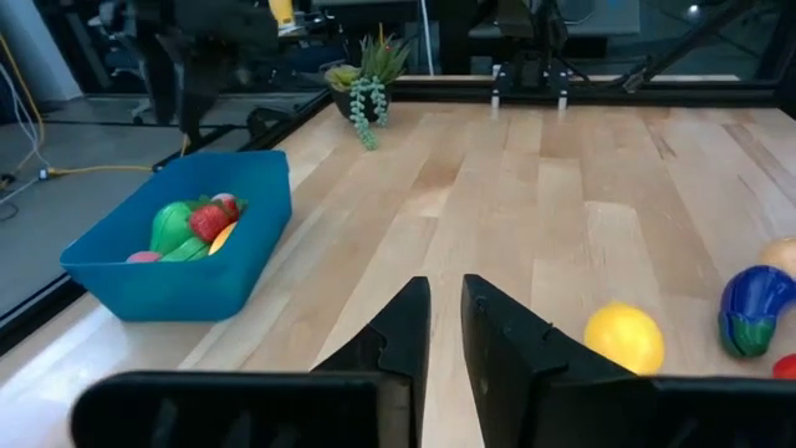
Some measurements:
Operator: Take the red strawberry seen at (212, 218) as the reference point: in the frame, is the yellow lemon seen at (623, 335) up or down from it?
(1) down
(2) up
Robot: 1
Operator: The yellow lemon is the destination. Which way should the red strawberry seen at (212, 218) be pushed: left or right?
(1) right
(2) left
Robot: 1
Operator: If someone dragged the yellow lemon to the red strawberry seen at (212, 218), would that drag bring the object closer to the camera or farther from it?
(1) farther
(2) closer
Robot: 1
